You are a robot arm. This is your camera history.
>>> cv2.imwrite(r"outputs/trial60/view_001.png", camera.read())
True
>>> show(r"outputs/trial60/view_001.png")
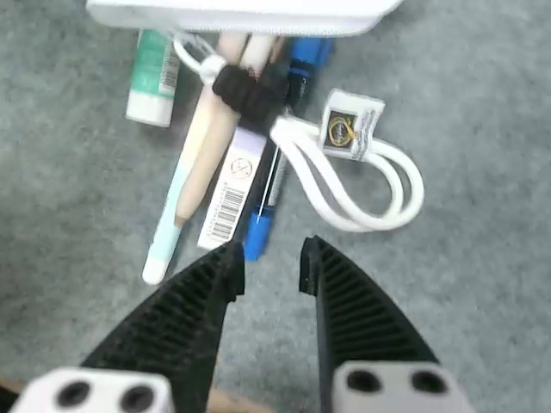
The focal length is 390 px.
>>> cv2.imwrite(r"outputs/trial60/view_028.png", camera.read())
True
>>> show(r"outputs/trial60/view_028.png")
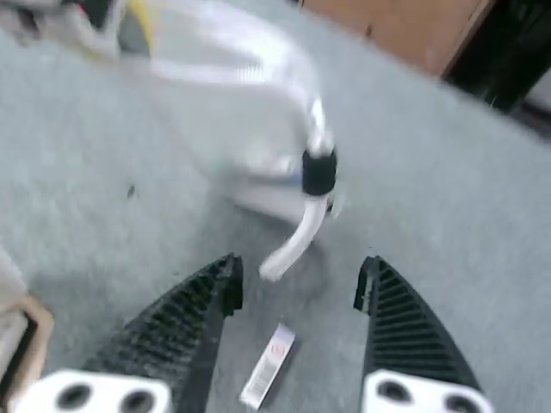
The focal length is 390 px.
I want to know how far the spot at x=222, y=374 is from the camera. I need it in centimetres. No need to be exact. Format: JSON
{"estimate_cm": 29}

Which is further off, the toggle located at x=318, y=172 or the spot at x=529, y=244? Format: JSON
{"estimate": "spot at x=529, y=244"}

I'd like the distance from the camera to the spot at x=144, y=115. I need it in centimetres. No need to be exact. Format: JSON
{"estimate_cm": 40}

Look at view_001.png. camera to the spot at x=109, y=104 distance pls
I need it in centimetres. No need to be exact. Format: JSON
{"estimate_cm": 19}

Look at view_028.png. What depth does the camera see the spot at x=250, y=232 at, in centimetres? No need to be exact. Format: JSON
{"estimate_cm": 35}

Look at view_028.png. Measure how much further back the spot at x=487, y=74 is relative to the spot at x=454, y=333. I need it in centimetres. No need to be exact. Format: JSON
{"estimate_cm": 120}

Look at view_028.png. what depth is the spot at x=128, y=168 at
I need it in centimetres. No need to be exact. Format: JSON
{"estimate_cm": 36}

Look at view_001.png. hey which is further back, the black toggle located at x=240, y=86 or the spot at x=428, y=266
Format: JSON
{"estimate": "spot at x=428, y=266"}

